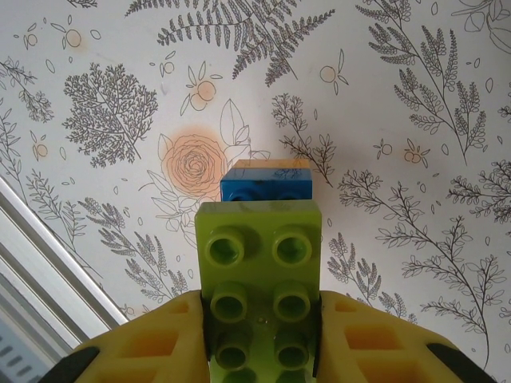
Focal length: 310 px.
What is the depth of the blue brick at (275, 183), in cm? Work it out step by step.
Physical size ≈ 3.1 cm
Edges: (220, 185), (311, 182)
Apparent size = √((311 - 220)² + (185 - 182)²) = 91 px
Distance = focal length · physical size / apparent size = 310 · 3.1 / 91 = 10.6 cm
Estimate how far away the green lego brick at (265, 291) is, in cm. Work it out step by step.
Physical size ≈ 3.1 cm
Edges: (202, 291), (318, 291)
Apparent size = 318 - 202 = 116 px
Distance = focal length · physical size / apparent size = 310 · 3.1 / 116 = 8.3 cm
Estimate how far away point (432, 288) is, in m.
0.191
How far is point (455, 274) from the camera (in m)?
0.187
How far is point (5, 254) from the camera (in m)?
0.222
